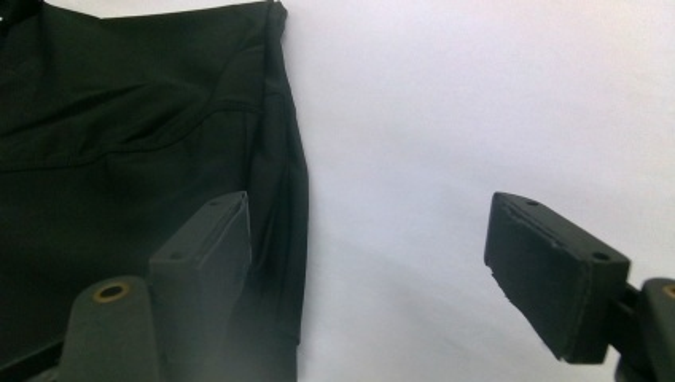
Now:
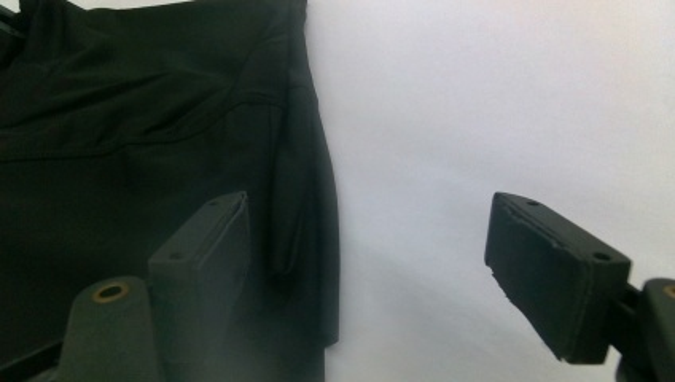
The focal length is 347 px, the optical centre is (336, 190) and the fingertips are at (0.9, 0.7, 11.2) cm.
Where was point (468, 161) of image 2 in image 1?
[454, 162]
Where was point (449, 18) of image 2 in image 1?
[426, 25]
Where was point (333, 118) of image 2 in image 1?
[310, 123]
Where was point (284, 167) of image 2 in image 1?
[262, 173]
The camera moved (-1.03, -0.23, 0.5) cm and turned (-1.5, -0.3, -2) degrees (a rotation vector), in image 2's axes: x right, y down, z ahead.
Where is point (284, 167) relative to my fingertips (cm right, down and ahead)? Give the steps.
Same point in image 1: (262, 173)
Lens distortion: small
Without the rotation = (262, 173) rotated by (1.5, 0.3, 2) degrees = (265, 161)
Disparity in x = 265 − 284 = -19 px
Pixels from centre = 265 − 336 = -71 px
Depth = (focal length × move right − pixels from centre × move ahead) ÷ disparity = (347 × (-1.03) − (-71) × 0.5) ÷ (-19) = (-357.41 − (-35.5)) ÷ (-19) = -321.91 ÷ (-19) = 16.9 cm
Right of the camera = (x − centre x) × depth ÷ focal length = (284 − 336) × 16.9 ÷ 347 = -2.5 cm
Down from the camera = (y − centre y) × depth ÷ focal length = (167 − 190) × 16.9 ÷ 347 = -1.1 cm
Offset = (right, down, depth) − fingertips = (-2.5, -1.1, 16.9) − (0.9, 0.7, 11.2) = (-3.4, -1.8, 5.7) cm
Between the fingers? no
